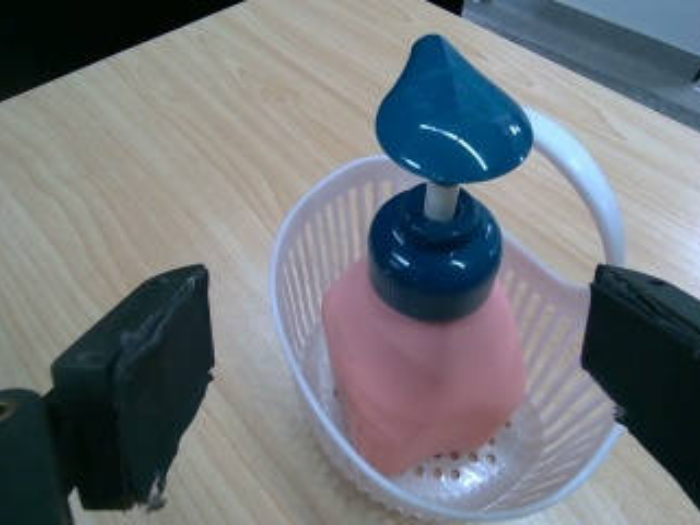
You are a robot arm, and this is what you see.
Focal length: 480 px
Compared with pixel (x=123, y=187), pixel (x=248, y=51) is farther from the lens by 3.8 in.
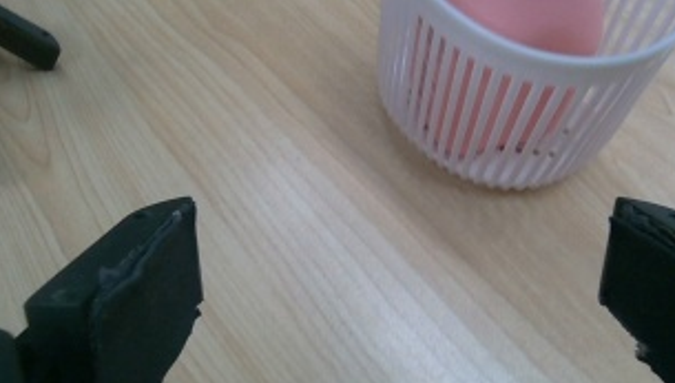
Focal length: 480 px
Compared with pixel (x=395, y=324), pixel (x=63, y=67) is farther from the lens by 3.9 in.
